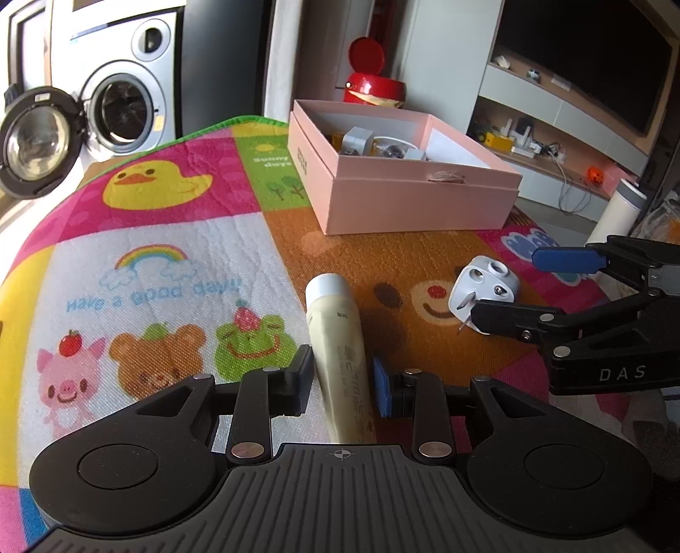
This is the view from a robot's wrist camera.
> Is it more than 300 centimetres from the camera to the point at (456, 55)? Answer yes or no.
no
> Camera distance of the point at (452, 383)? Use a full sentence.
From the viewpoint of this photo, the point at (452, 383) is 16.9 centimetres away.
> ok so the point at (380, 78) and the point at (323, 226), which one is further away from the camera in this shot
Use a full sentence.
Of the two, the point at (380, 78) and the point at (323, 226), the farther is the point at (380, 78).
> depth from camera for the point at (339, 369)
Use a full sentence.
The point at (339, 369) sits 13.1 centimetres from the camera.
